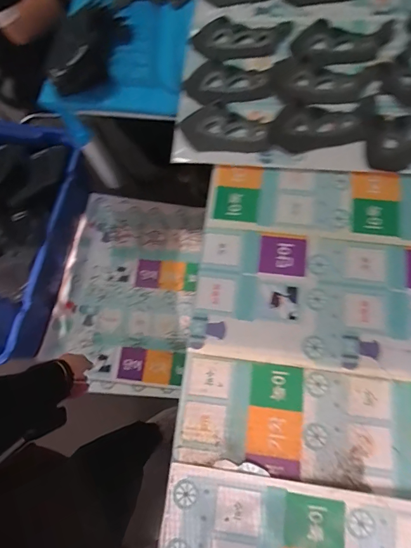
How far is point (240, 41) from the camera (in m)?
0.80
